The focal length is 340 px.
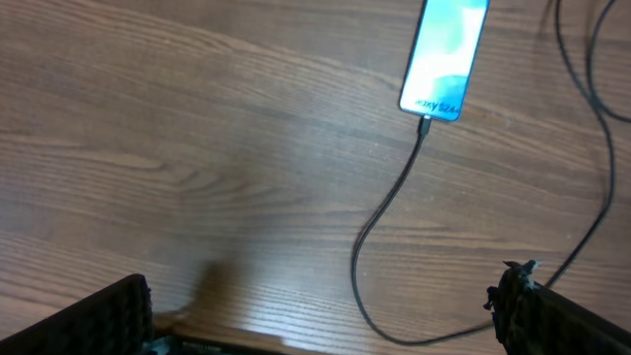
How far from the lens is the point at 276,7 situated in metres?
0.39

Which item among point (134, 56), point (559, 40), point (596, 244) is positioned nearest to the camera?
point (134, 56)

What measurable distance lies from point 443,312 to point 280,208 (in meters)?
0.25

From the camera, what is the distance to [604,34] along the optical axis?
1.377 feet

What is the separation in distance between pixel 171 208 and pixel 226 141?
10.4 centimetres

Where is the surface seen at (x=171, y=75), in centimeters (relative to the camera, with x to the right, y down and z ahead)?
(-16.7, -11.8, 38.5)

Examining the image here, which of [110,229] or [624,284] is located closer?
[110,229]

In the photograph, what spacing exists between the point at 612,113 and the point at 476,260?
0.846 ft

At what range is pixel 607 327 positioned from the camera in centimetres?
6.4

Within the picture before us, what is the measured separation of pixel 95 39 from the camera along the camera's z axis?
37.5cm

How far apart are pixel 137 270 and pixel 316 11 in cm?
37.7

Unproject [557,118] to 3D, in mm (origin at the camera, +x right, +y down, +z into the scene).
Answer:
(309, -76, 425)

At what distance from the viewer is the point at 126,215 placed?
39.7cm

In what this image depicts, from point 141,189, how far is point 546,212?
51.1 cm

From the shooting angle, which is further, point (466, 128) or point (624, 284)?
point (624, 284)

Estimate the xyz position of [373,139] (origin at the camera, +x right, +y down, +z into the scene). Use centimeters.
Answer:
(7.1, -4.6, 41.0)

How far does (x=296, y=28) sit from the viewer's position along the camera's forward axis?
0.39 meters

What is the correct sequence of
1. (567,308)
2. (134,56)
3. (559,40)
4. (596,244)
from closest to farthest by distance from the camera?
(567,308)
(134,56)
(559,40)
(596,244)

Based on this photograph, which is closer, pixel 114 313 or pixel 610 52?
pixel 114 313

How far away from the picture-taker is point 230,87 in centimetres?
39.1

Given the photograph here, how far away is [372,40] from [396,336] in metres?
0.38

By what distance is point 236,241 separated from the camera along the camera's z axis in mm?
410

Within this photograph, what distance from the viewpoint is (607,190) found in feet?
1.44
